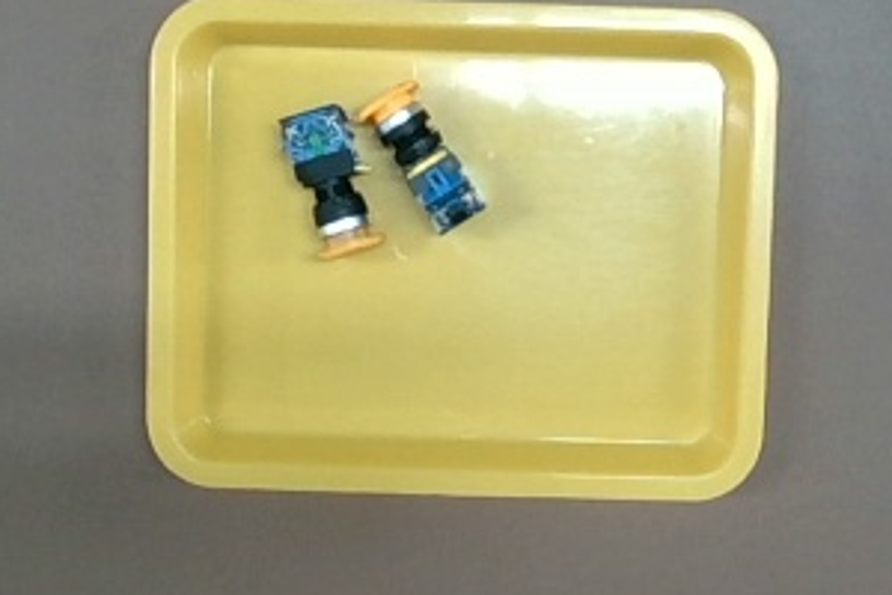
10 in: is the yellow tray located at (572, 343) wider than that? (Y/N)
Y.
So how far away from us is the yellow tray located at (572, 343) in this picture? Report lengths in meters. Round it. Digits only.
0.65
